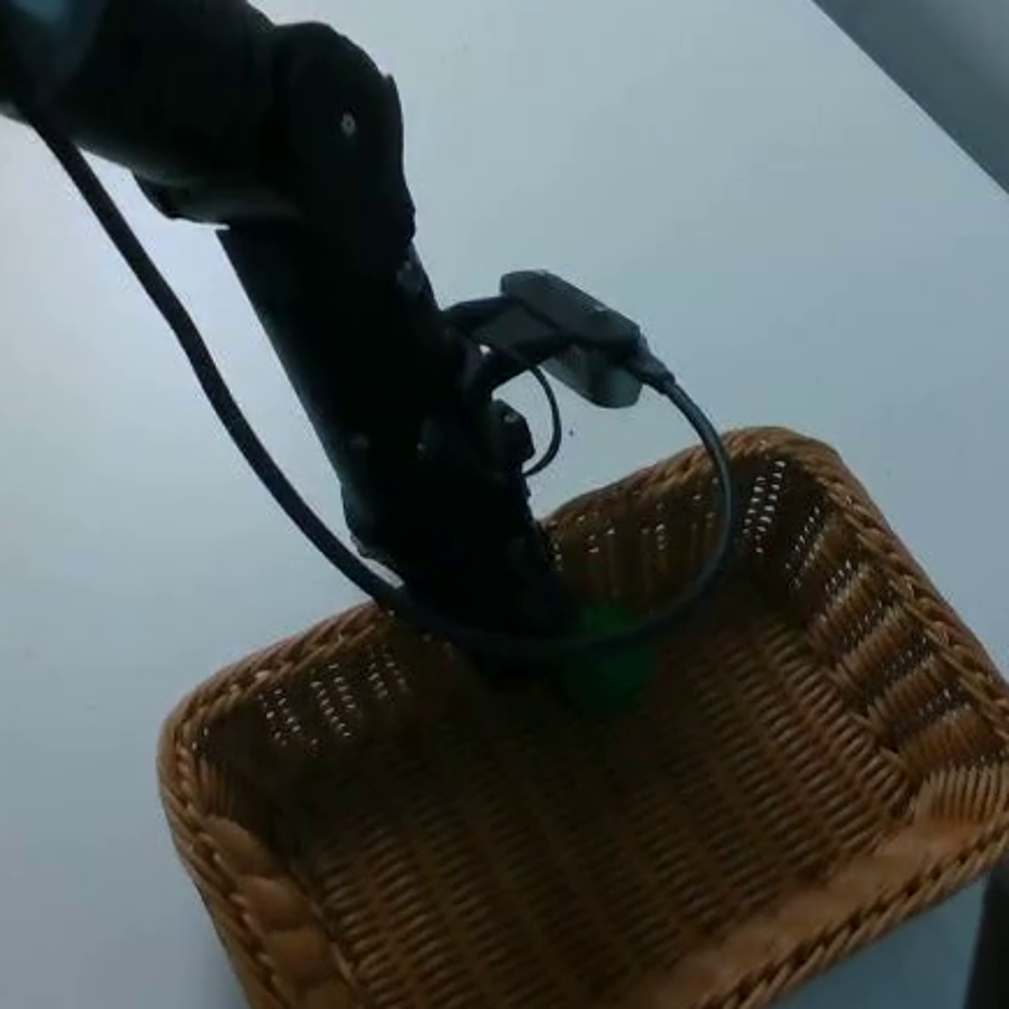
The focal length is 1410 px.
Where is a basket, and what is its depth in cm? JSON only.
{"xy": [270, 908], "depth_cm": 49.8}
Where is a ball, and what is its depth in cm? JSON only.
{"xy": [604, 664], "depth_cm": 56.8}
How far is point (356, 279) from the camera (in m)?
0.41
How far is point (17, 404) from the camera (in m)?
0.63
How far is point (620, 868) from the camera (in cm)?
55.0
